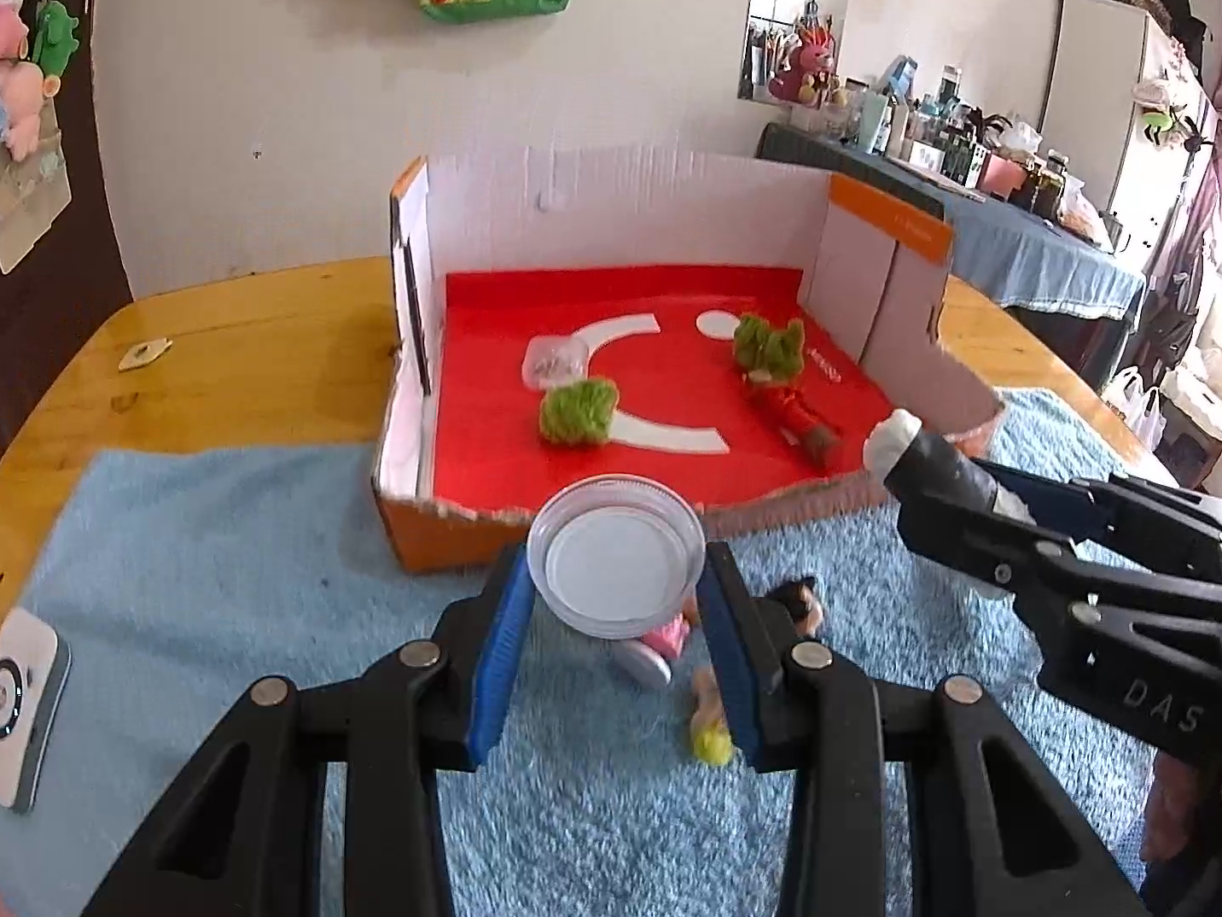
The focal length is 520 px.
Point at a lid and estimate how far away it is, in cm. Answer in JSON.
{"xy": [615, 546], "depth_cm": 12.5}
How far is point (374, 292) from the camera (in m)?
0.373
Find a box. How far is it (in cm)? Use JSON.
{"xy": [871, 257], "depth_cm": 29.7}
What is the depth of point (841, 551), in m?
0.206
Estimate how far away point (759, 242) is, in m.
0.348
